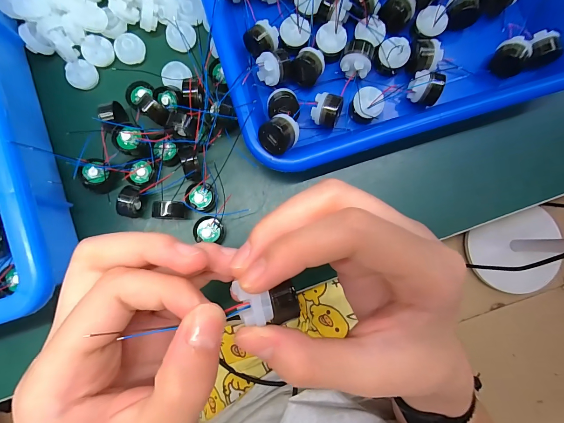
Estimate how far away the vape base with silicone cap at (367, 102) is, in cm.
20.5
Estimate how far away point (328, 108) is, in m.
0.194
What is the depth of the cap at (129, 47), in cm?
21.6
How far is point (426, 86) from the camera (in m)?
0.195
